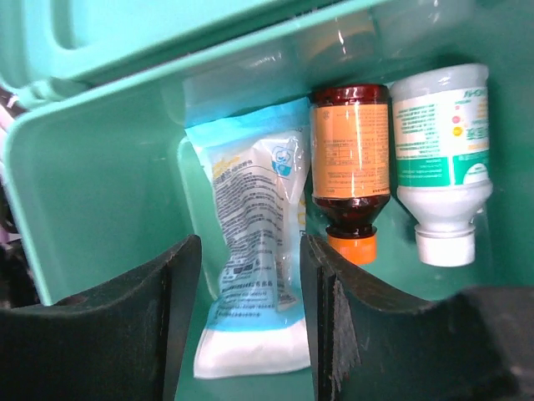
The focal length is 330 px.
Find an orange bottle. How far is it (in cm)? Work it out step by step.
Pixel: (349, 114)
Edge pixels: (313, 175), (388, 174)
Span in pixels = √((388 - 313)² + (175 - 174)²) = 75 px
True span ≈ 4.0 cm
Depth = focal length × true span / span in pixels = 330 × 4.0 / 75 = 17.6 cm
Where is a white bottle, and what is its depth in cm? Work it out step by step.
Pixel: (440, 104)
Edge pixels: (438, 69), (446, 266)
Span in pixels = √((446 - 438)² + (266 - 69)²) = 197 px
True span ≈ 9.9 cm
Depth = focal length × true span / span in pixels = 330 × 9.9 / 197 = 16.6 cm
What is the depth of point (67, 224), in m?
0.16
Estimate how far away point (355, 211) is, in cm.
17.8
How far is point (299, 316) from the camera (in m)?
0.17
